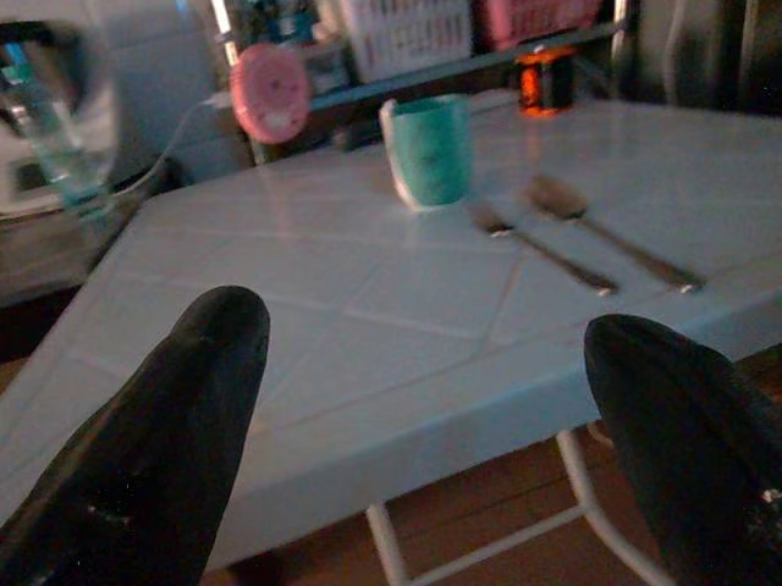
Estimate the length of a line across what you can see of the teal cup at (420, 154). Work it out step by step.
Physical size ≈ 7.4 cm
Edge pixels: (388, 158), (469, 148)
Size in the image = √((469 − 388)² + (158 − 148)²) = 82 px
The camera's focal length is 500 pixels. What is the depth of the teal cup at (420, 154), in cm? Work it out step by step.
Depth = focal length × physical size / size in the image = 500 × 7.4 / 82 = 45.1 cm
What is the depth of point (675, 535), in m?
0.07
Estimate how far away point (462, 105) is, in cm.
42.7
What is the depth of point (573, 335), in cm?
25.6
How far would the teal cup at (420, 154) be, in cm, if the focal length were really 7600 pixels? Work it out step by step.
Depth = focal length × physical size / size in the image = 7600 × 7.4 / 82 = 685.9 cm
